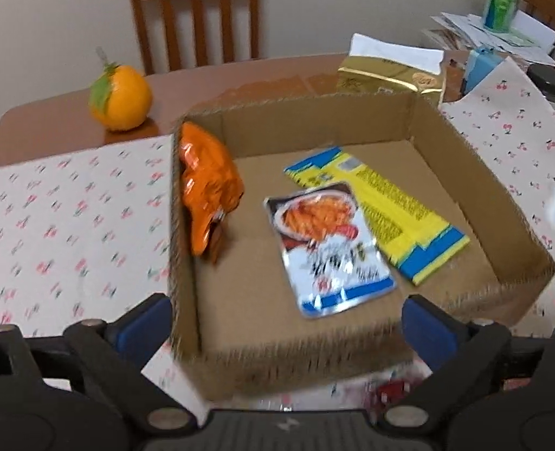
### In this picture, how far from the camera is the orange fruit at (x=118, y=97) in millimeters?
around 425 millimeters

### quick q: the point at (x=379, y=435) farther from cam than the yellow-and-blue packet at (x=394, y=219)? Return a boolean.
false

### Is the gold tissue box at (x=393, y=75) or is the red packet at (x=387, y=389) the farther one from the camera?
the gold tissue box

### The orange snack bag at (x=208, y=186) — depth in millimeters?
around 310 millimeters

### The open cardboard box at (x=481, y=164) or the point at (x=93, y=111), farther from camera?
the point at (x=93, y=111)

